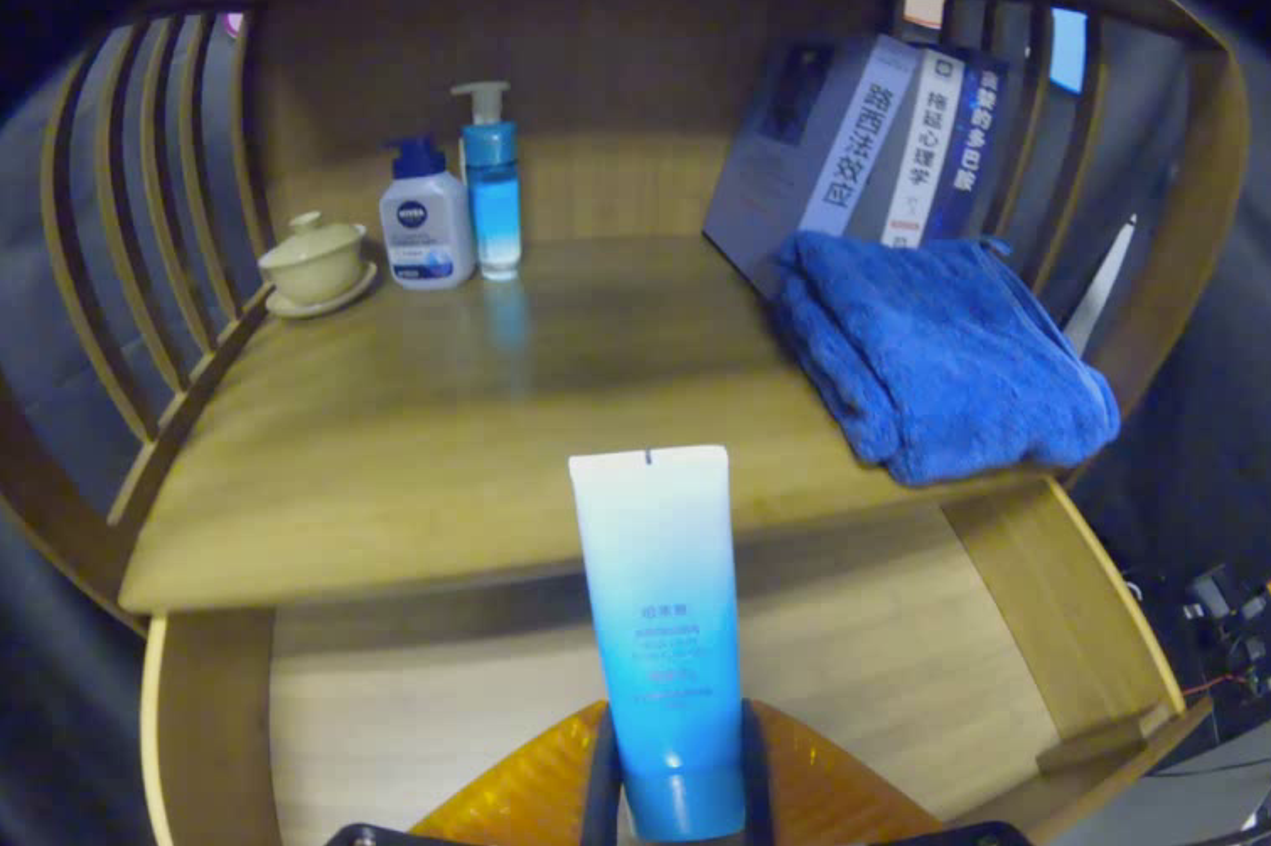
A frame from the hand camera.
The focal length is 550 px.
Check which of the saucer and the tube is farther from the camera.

saucer

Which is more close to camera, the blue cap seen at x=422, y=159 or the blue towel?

blue towel

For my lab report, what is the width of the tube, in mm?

33

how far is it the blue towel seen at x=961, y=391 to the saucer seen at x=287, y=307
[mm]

454

